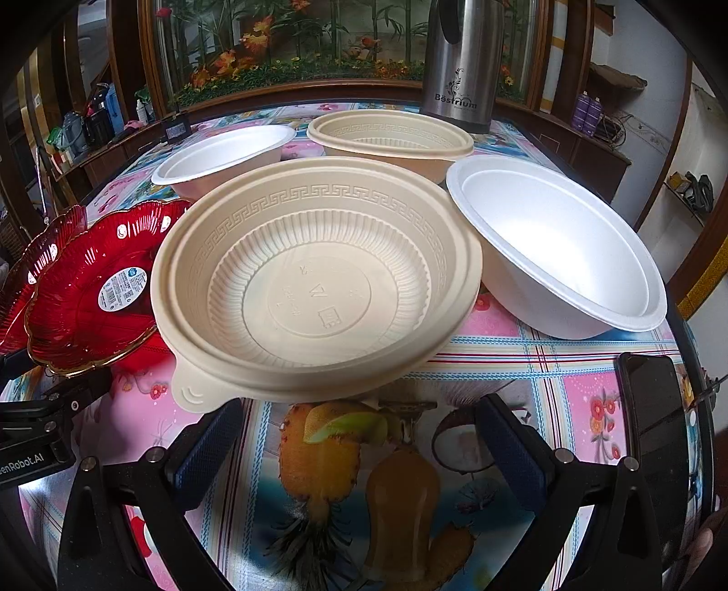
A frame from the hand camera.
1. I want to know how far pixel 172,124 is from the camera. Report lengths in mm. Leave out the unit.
362
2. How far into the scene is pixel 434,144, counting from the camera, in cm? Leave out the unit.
24.0
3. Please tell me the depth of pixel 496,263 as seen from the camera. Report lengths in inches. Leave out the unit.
4.3
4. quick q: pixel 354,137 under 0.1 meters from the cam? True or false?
false
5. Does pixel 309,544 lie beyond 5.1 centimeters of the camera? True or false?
true
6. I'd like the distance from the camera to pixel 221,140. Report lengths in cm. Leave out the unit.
22.1
